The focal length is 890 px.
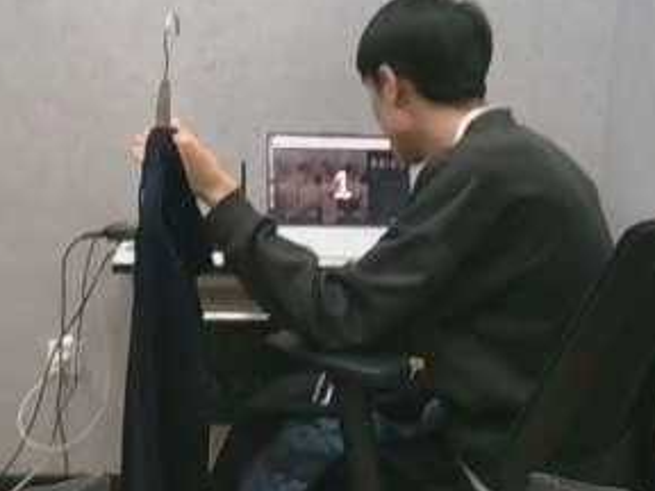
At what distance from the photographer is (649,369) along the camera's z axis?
132.1 centimetres

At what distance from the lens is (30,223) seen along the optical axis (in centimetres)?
223.9

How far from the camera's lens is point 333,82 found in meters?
2.292

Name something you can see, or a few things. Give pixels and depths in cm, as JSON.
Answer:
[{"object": "laptop", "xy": [335, 180], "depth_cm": 212.5}]

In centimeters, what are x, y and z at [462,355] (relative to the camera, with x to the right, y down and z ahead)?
(18.9, 15.6, 126.0)

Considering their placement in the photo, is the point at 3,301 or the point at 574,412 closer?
the point at 574,412

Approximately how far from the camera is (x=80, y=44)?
2193mm

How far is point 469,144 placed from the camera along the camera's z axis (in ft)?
4.136

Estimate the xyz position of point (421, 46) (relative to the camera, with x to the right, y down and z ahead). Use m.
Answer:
(0.137, -0.291, 1.331)

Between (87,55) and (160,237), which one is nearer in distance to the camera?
(160,237)

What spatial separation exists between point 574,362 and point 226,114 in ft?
4.510

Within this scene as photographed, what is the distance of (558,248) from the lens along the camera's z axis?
4.111ft

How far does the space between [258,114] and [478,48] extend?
39.22 inches

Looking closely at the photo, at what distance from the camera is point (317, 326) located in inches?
48.49

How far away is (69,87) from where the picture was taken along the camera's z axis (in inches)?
86.78

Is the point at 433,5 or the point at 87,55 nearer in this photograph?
the point at 433,5

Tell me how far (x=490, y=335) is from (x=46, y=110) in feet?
4.609

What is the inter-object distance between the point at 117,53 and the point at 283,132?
0.458 m
